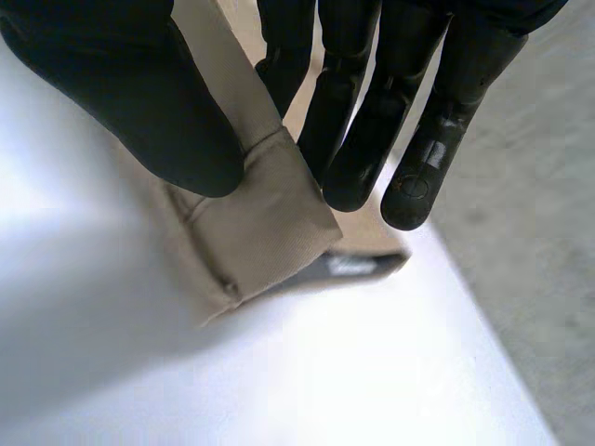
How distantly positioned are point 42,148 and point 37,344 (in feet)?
0.393

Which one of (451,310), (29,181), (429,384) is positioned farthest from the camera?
(451,310)

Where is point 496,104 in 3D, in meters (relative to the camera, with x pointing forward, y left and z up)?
(0.571, -0.318, 0.182)

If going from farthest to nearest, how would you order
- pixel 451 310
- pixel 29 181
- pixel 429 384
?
pixel 451 310, pixel 429 384, pixel 29 181

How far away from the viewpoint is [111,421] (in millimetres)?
176

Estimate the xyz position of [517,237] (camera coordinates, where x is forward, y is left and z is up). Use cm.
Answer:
(56.7, -34.8, -2.7)

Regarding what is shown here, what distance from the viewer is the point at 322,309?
1.003ft

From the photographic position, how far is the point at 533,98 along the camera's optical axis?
1.780 feet

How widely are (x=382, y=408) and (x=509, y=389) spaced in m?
0.339

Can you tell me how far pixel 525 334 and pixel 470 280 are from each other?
11.2 cm

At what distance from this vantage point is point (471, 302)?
0.593 meters

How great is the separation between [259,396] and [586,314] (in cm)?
53.0

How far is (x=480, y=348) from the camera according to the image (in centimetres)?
51.9

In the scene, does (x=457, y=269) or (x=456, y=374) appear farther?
(x=457, y=269)

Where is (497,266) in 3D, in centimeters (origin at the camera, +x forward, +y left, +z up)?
(58.5, -32.7, -7.4)

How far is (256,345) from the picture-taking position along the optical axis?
9.80 inches

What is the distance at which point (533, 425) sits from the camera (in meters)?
0.525

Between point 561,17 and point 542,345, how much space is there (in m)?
0.483

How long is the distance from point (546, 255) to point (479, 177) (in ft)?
0.502

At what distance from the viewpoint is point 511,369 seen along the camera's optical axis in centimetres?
57.2

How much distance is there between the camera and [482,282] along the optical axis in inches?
23.64

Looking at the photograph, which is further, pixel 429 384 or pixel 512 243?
pixel 512 243

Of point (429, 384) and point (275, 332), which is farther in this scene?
point (429, 384)
